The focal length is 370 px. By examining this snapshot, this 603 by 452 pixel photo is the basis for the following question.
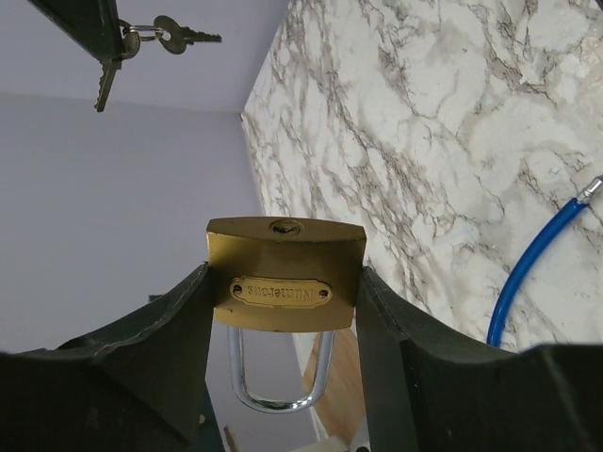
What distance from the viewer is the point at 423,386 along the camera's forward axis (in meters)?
0.063

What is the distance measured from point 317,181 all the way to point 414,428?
64.1 cm

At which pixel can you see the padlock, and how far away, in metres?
(285, 273), 0.131 metres

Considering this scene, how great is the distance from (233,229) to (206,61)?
0.872m

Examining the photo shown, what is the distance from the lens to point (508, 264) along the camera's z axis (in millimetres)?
376

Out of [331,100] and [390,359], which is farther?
[331,100]

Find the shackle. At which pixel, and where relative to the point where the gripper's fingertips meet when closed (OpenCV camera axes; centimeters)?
(278, 381), offset (-4.9, 30.5, 63.8)

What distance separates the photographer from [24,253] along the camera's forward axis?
0.688m

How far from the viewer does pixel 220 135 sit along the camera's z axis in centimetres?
100.5

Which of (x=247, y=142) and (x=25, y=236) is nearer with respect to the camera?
(x=25, y=236)

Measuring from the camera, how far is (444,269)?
44.8 cm

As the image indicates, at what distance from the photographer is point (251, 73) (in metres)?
0.942

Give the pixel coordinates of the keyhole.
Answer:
(285, 227)

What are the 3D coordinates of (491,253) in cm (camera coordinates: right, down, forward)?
(20.0, 2.5, 39.2)

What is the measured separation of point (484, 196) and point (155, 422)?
39.6 cm

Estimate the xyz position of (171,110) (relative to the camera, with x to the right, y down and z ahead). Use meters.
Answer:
(-0.347, -0.315, 0.965)

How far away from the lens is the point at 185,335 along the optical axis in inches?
3.92

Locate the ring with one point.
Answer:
[146, 31]

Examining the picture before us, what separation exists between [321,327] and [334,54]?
58.6 cm

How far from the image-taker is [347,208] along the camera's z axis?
0.617 meters

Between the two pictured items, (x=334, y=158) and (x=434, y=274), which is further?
(x=334, y=158)
